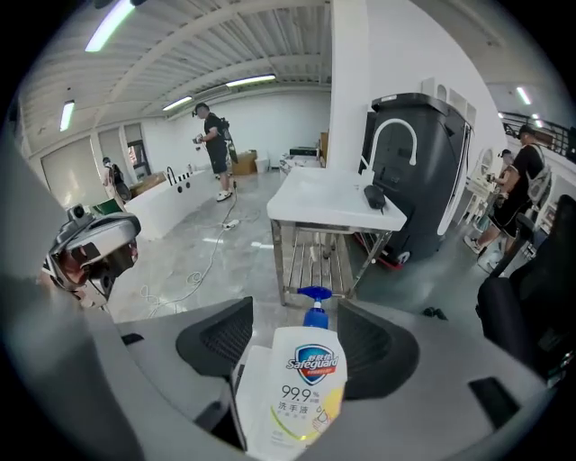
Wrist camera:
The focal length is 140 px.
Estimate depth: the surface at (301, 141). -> around 4109 millimeters
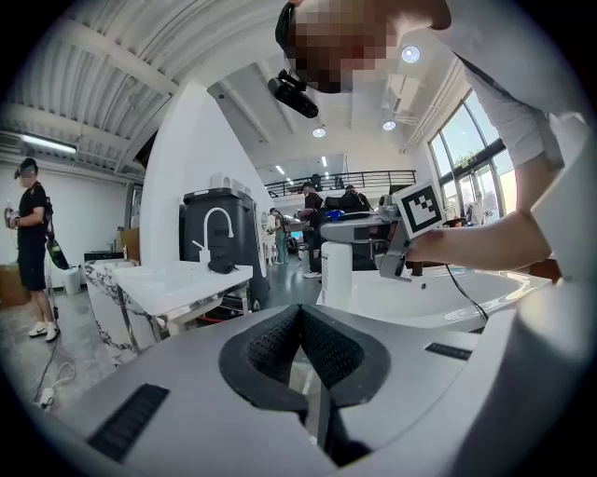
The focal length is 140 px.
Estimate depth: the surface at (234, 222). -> around 1054 millimeters
